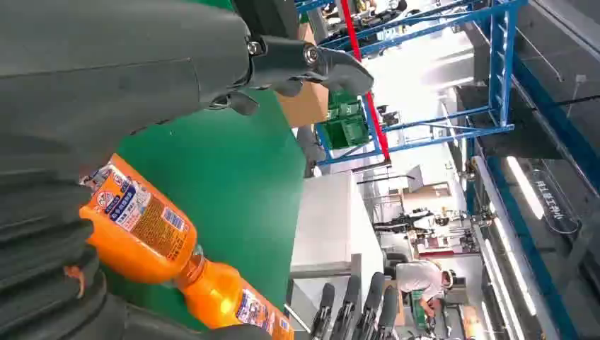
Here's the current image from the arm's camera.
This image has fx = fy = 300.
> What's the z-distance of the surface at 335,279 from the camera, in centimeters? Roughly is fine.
Approximately 135 centimeters.
